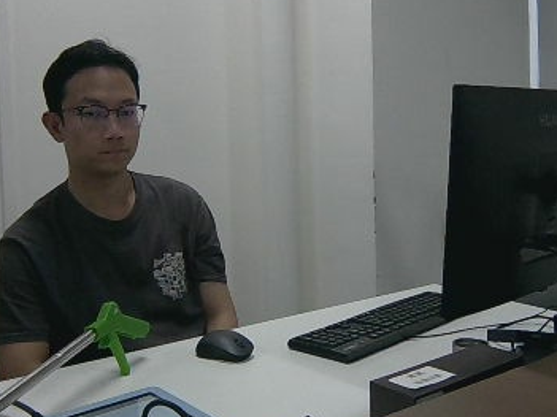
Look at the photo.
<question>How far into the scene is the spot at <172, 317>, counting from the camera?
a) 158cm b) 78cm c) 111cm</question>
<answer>a) 158cm</answer>
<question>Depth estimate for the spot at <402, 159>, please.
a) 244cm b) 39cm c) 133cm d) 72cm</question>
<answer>a) 244cm</answer>
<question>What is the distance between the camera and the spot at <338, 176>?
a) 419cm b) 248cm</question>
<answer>b) 248cm</answer>
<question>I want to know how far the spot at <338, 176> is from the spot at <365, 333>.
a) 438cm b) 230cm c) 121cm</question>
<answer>c) 121cm</answer>
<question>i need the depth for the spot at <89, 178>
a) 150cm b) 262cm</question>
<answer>a) 150cm</answer>
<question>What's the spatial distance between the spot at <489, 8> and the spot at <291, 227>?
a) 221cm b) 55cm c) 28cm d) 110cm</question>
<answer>d) 110cm</answer>
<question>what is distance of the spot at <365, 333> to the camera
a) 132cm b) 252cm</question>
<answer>a) 132cm</answer>
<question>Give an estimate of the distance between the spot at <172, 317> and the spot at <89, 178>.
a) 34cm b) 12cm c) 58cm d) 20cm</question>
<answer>a) 34cm</answer>
